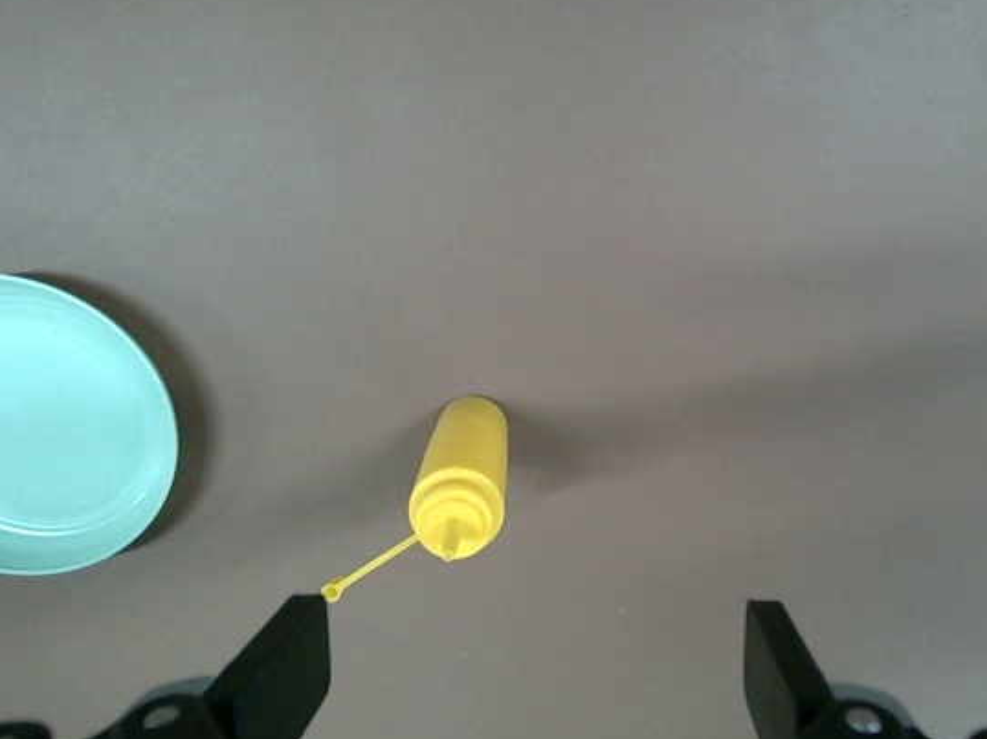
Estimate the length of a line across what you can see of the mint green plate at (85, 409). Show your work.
True size ≈ 17.5 cm
Edge pixels: (88, 305), (88, 565)
Size in pixels = 565 − 305 = 260 px
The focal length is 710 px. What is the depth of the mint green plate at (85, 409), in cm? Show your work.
Depth = focal length × true size ÷ size in pixels = 710 × 17.5 ÷ 260 = 47.8 cm
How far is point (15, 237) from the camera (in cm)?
44.0
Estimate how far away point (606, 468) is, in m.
0.503
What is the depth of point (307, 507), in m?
0.494
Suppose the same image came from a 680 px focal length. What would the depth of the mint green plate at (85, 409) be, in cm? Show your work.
Depth = focal length × true size ÷ size in pixels = 680 × 17.5 ÷ 260 = 45.8 cm
